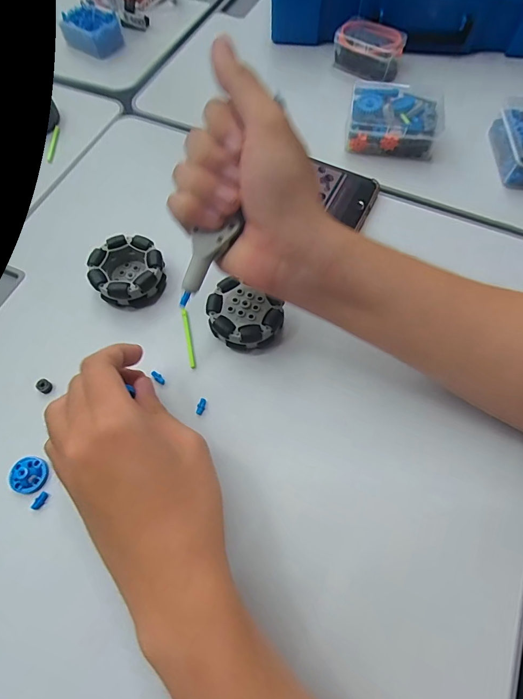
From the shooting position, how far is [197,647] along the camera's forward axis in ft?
0.583

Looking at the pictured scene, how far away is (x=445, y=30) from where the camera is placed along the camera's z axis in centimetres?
46.9

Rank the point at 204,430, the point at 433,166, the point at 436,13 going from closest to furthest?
the point at 204,430
the point at 433,166
the point at 436,13

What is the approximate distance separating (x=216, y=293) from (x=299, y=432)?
12.8 cm

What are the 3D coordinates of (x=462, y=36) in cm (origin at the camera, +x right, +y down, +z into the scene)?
(24.4, -37.8, 47.1)

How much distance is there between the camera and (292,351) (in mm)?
316

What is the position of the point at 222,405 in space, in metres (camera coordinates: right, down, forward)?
(-0.030, 0.044, 0.297)

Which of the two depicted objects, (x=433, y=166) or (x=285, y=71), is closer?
(x=433, y=166)

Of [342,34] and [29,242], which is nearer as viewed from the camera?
[342,34]

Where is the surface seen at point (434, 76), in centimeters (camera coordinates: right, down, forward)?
(21.9, -34.4, 49.2)

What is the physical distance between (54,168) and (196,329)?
0.857ft

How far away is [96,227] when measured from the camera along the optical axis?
567mm

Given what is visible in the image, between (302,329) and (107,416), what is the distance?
0.171 metres

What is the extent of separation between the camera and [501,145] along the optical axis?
1.309 ft

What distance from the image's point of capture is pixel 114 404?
0.209m

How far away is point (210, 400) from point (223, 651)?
6.30 inches

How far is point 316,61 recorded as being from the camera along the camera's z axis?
1.609 ft

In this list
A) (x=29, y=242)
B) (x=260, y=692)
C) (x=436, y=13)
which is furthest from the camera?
(x=29, y=242)

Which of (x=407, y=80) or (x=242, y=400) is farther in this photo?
(x=407, y=80)

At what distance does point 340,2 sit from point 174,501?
1.856 ft

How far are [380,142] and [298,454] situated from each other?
1.076ft

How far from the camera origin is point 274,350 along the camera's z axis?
0.316m

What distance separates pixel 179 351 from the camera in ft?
1.027
